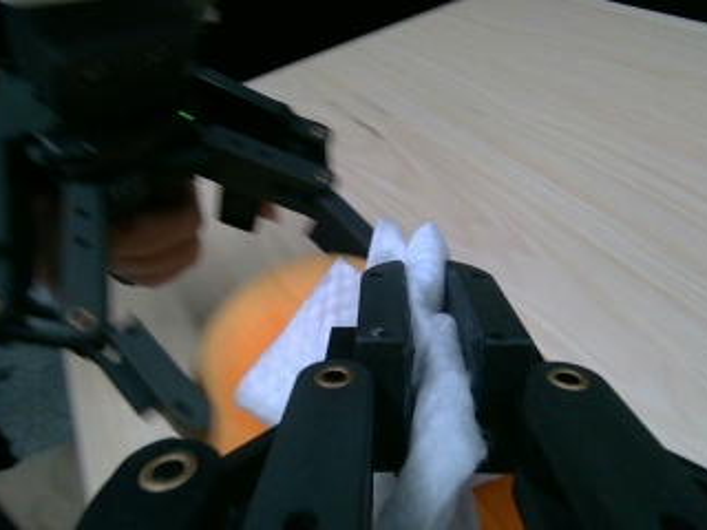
Query: Which one is more distant from the lens: the point at (314, 93) or the point at (599, 352)?
Result: point at (314, 93)
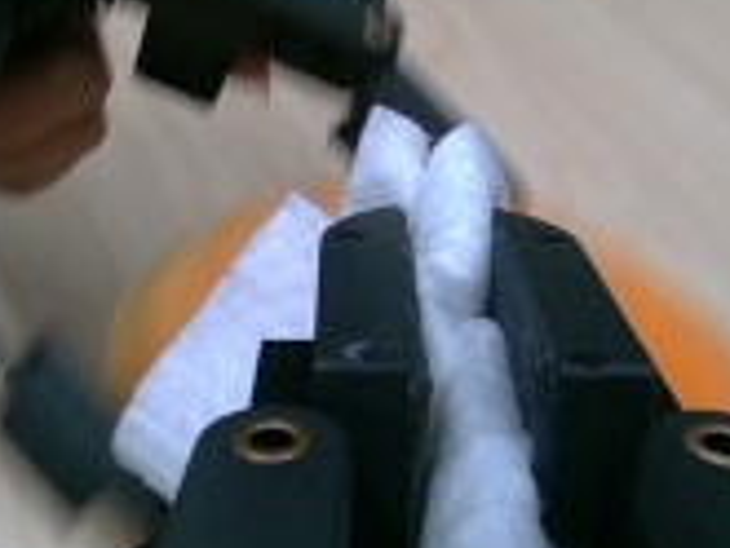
Query: Which one is more distant from the lens: the point at (674, 46) or the point at (506, 430)?
Result: point at (674, 46)
